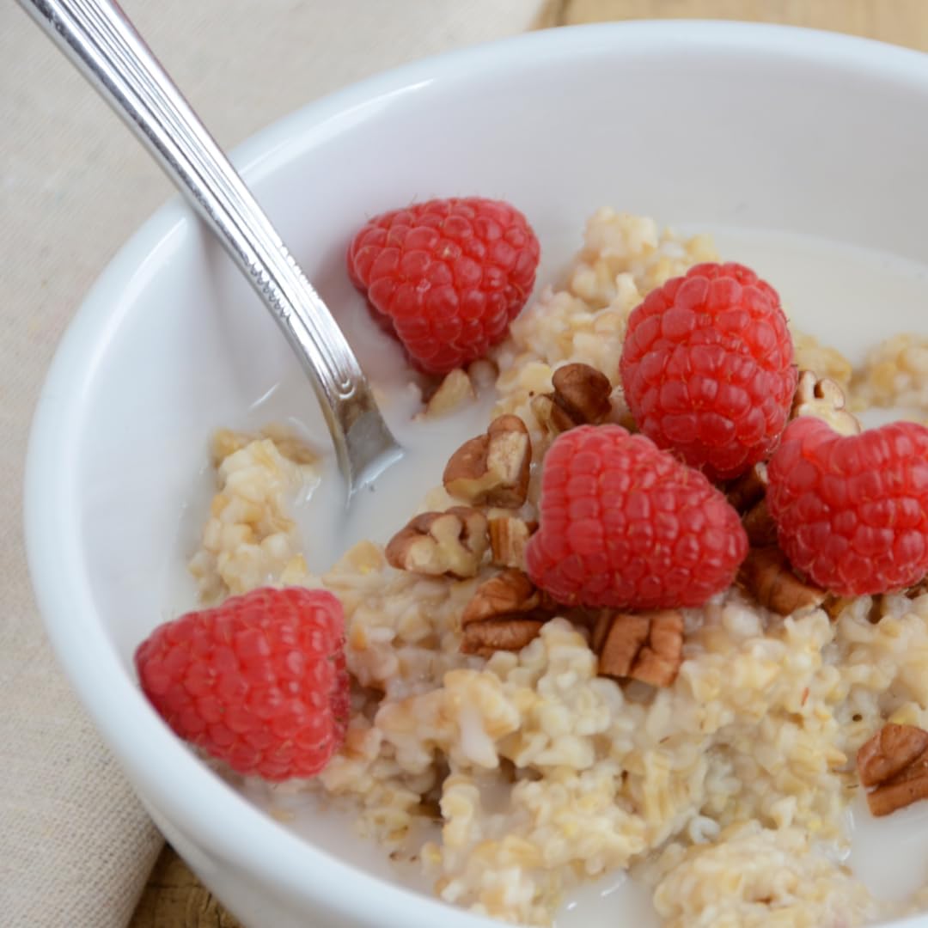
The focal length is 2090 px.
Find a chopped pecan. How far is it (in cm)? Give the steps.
Position in the image: (441, 543)
Opposite edges: (386, 554), (487, 534)
Span in pixels = sqrt((487 - 386)^2 + (554 - 534)^2) = 103 px
True span ≈ 1.2 cm
Distance from the camera = focal length * true span / span in pixels = 2090 * 1.2 / 103 = 24.3 cm
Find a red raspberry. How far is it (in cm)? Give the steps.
Position in the image: (629, 525)
Opposite edges: (542, 491), (737, 566)
Span in pixels = sqrt((737 - 542)^2 + (566 - 491)^2) = 209 px
True span ≈ 2.2 cm
Distance from the camera = focal length * true span / span in pixels = 2090 * 2.2 / 209 = 22.0 cm
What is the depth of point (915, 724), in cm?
22.9
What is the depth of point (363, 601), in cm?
23.6
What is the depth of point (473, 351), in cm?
26.7
